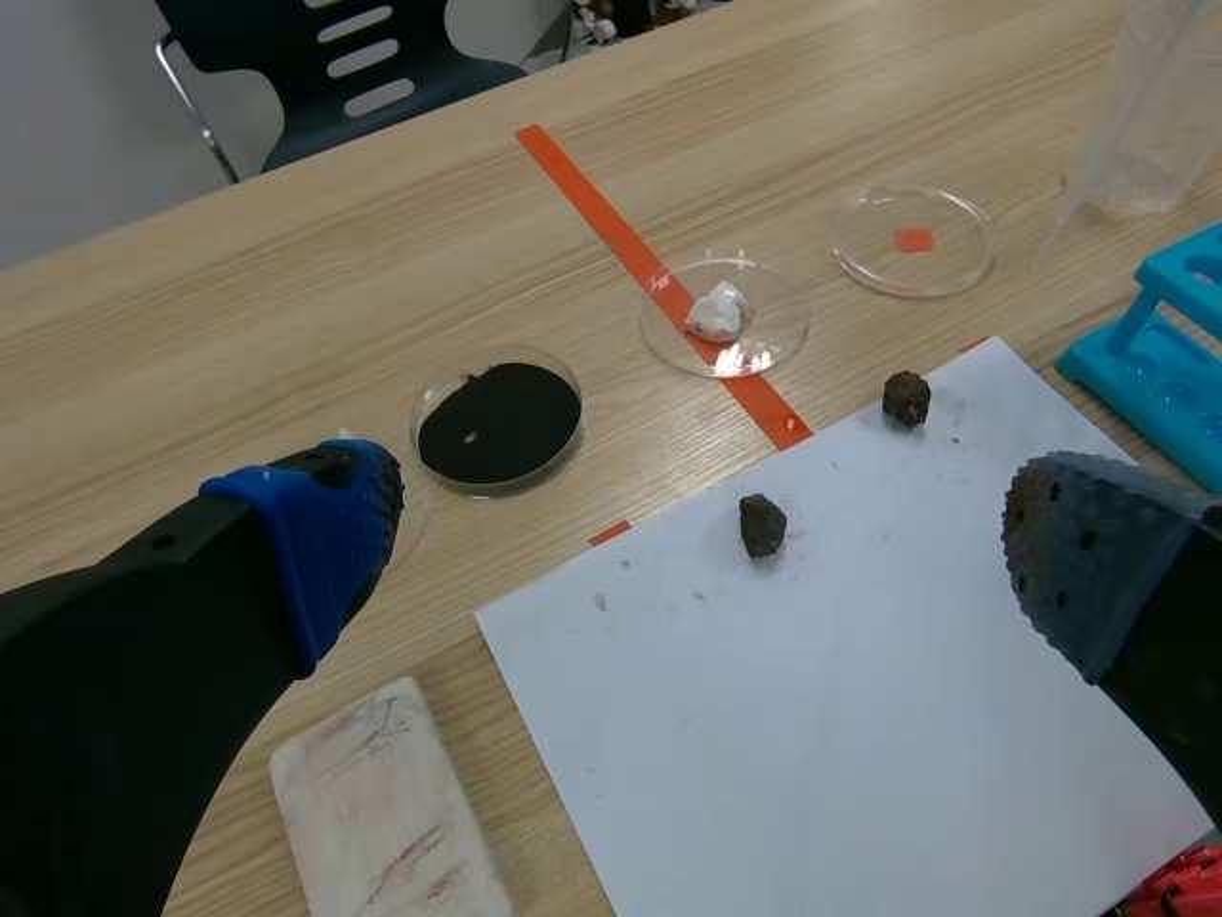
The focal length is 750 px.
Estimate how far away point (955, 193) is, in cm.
46.3
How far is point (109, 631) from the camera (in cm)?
6.6
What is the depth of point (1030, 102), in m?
0.511
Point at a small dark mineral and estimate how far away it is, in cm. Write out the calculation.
Location: (760, 520)
Endpoints: (761, 493), (765, 554)
Span in the image = √((765 − 761)² + (554 − 493)²) = 61 px
Physical span ≈ 2.7 cm
Distance = focal length × physical span / span in the image = 750 × 2.7 / 61 = 33.2 cm
